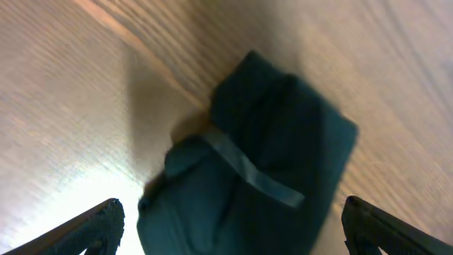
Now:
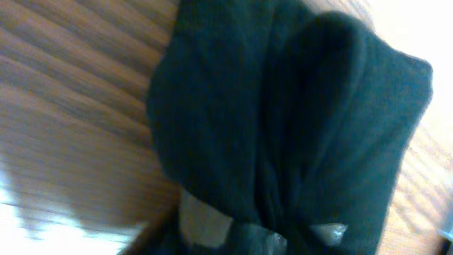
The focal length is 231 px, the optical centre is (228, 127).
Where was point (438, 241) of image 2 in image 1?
out of view
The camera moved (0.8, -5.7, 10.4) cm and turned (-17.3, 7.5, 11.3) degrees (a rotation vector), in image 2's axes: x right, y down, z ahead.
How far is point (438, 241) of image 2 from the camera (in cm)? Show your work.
In image 1: out of view, so can't triangulate
Depth by eye ≈ 26.9 cm
